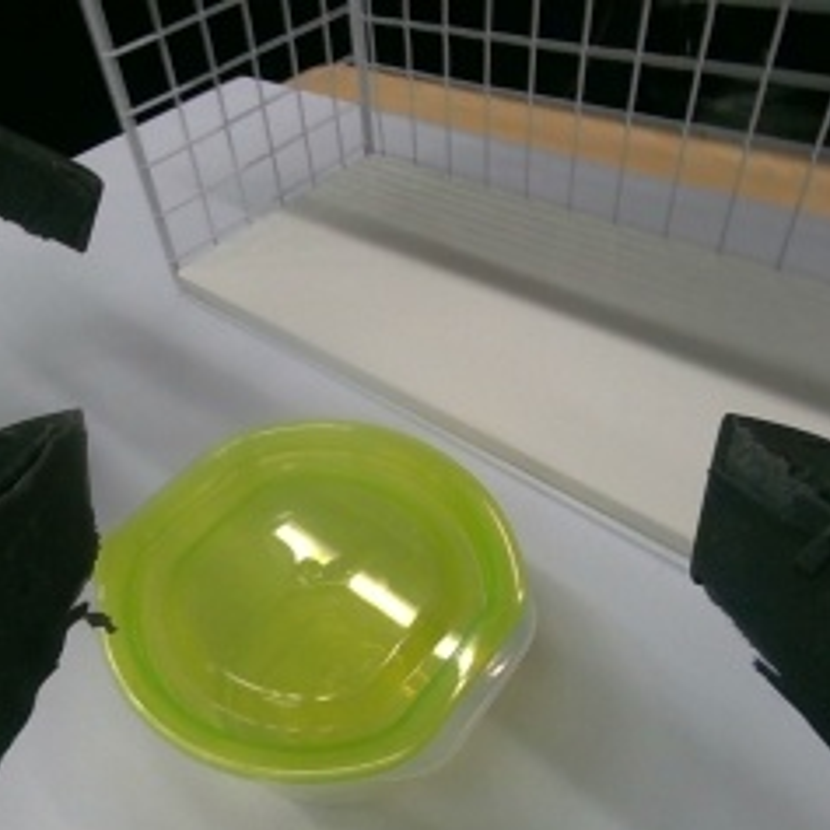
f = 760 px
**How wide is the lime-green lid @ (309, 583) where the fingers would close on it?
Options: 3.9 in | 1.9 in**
3.9 in

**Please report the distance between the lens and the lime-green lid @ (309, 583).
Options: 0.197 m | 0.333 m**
0.197 m

